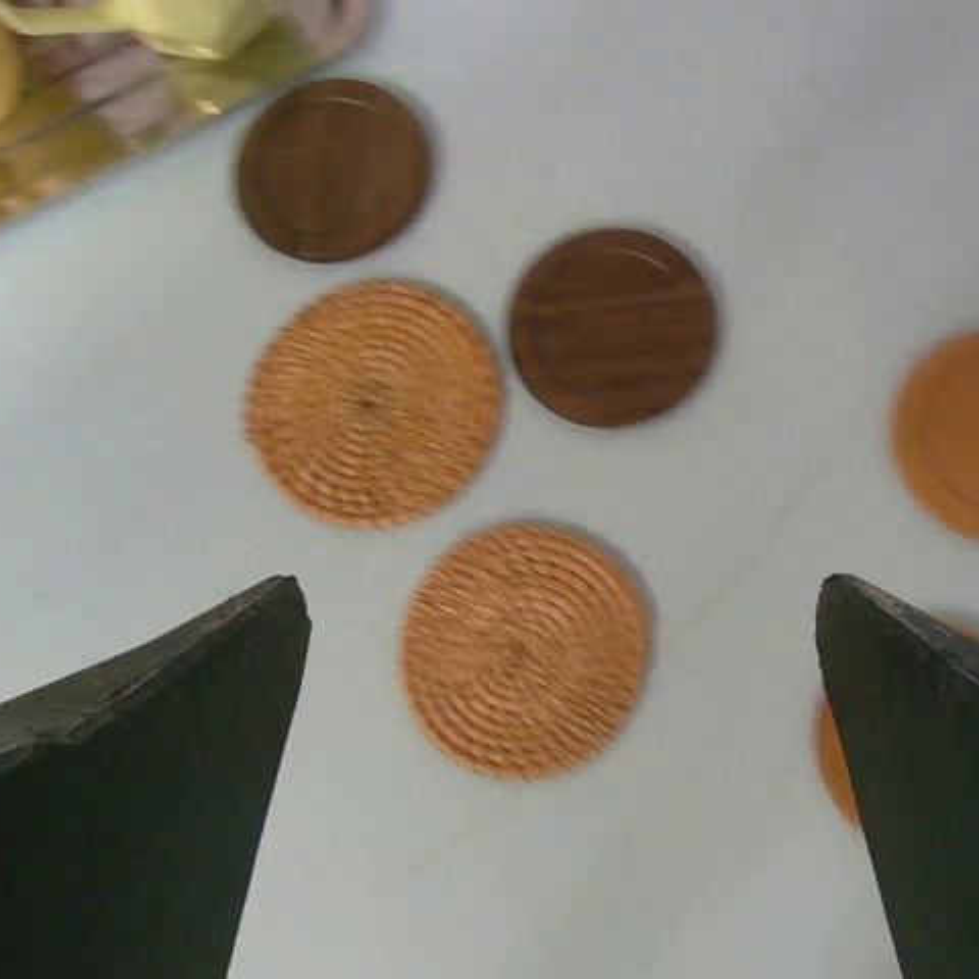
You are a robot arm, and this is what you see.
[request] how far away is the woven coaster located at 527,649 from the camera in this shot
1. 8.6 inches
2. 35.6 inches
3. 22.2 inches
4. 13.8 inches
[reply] 4
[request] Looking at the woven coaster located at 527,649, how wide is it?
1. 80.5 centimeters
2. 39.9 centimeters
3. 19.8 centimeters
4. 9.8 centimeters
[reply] 4
